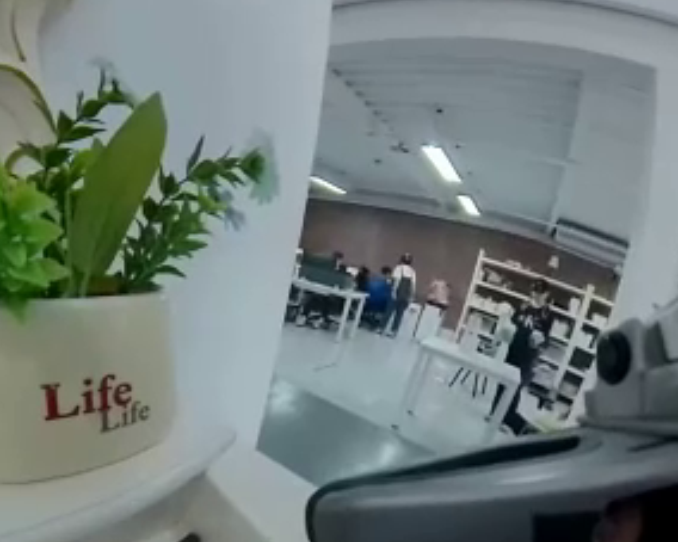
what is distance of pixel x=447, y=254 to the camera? The range from the camera to pixel x=447, y=254 is 5.665 meters.
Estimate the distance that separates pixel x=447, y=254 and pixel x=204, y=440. The actual distance between pixel x=447, y=254 and pixel x=204, y=440 is close to 5.739 meters.
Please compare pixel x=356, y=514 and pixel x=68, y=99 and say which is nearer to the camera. Of the two, pixel x=356, y=514 and pixel x=68, y=99, the one nearest the camera is pixel x=356, y=514.
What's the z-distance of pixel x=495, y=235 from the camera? Looking through the camera, pixel x=495, y=235 is about 5.707 meters away.
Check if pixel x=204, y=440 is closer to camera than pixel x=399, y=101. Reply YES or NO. YES
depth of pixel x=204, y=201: The picture puts pixel x=204, y=201 at a depth of 0.164 meters.
